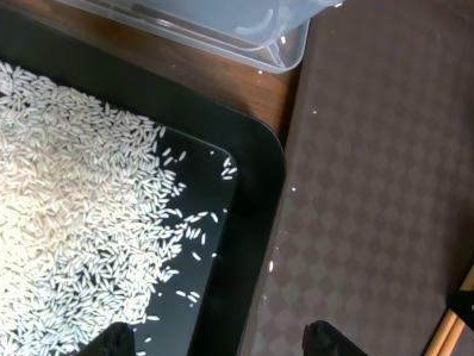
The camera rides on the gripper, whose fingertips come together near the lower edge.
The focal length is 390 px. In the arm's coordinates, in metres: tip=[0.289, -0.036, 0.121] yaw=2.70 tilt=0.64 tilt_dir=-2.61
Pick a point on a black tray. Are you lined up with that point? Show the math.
Black tray: pixel (195, 333)
Going straight down, the gripper lands at: (123, 277)
Offset right in the image ≈ 0.043 m
Offset up in the image ≈ -0.036 m
Image right, in the arm's axes = (cos(yaw), sin(yaw)) = (cos(2.70), sin(2.70)) = (-0.904, 0.427)
Image up, in the arm's axes = (-sin(yaw), cos(yaw)) = (-0.427, -0.904)
Move = offset right × image right + offset up × image up = 0.043 × (-0.904, 0.427) + (-0.036) × (-0.427, -0.904) = (-0.024, 0.051) m
Goal = tip + move = (0.289, -0.036) + (-0.024, 0.051) = (0.265, 0.015) m
Length of the move = √((-0.024)² + 0.051²) = 0.056 m
Lined up (within 0.02 m)? 0.056 ≥ 0.02, so no
